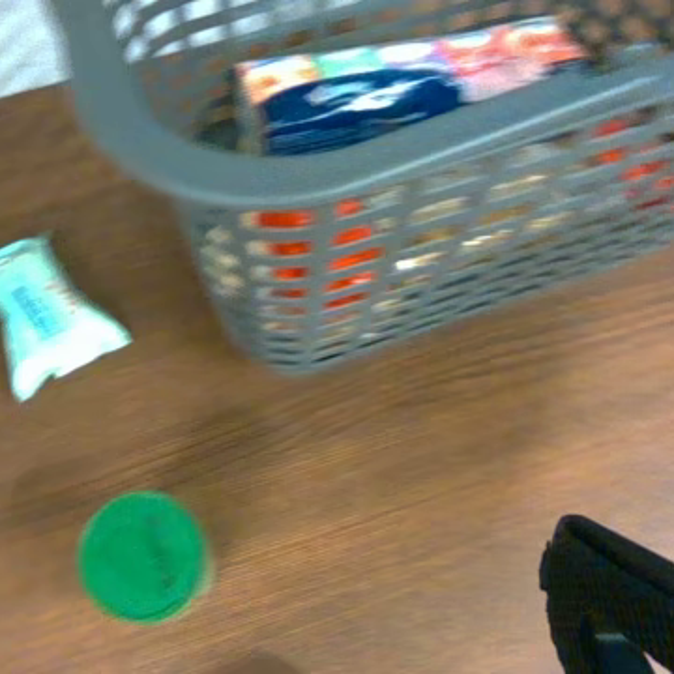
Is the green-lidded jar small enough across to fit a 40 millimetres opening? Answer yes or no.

No.

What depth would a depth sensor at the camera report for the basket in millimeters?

263

